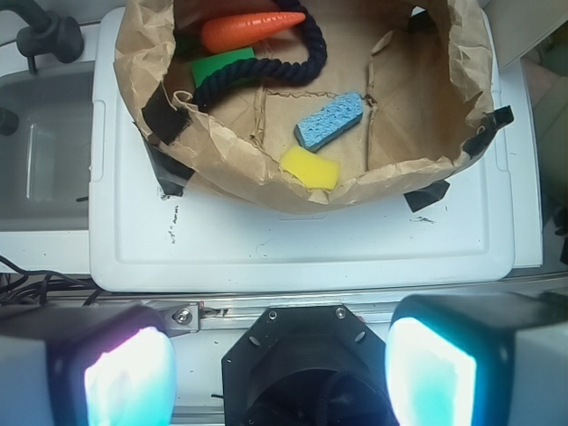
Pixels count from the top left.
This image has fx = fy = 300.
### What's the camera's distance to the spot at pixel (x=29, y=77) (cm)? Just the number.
30.3

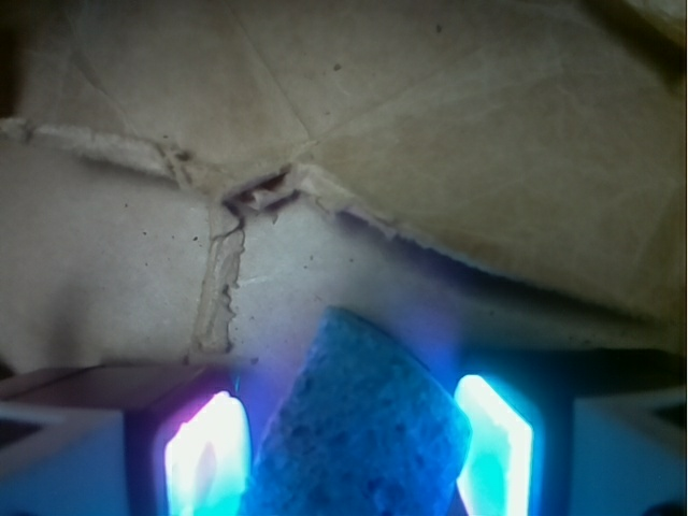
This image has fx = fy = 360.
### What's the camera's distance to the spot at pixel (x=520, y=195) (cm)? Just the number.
6.7

